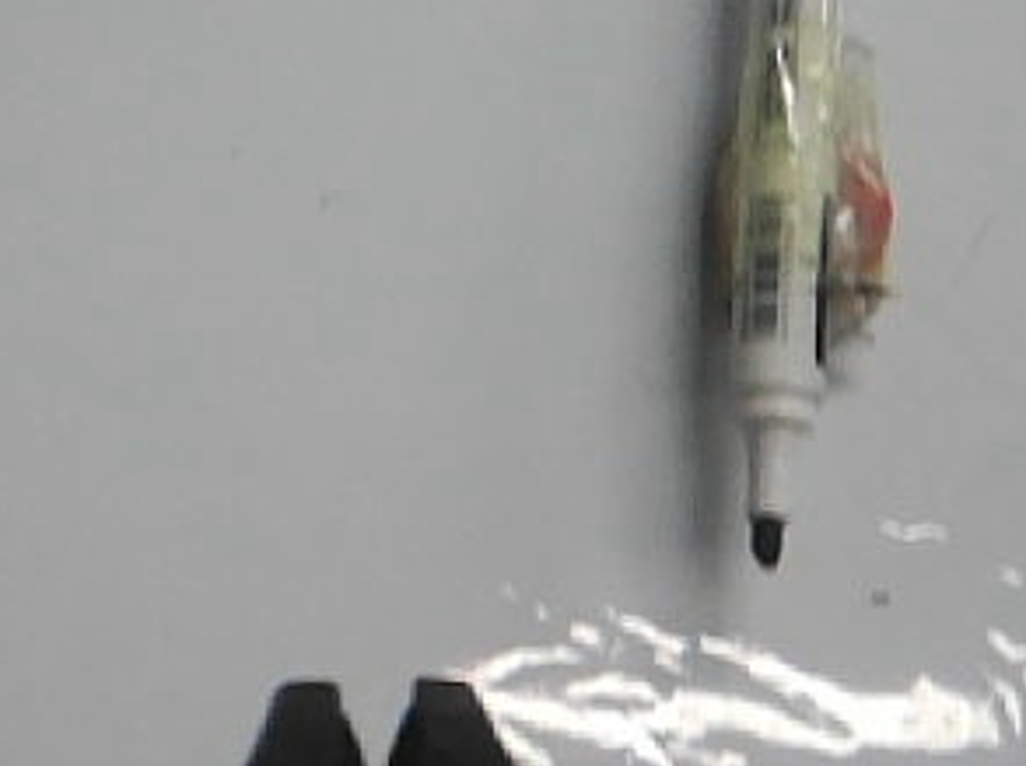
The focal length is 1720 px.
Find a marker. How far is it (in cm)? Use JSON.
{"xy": [786, 103], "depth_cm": 27.9}
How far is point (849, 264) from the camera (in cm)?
27.9
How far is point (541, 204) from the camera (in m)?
0.298
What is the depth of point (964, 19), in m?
0.309
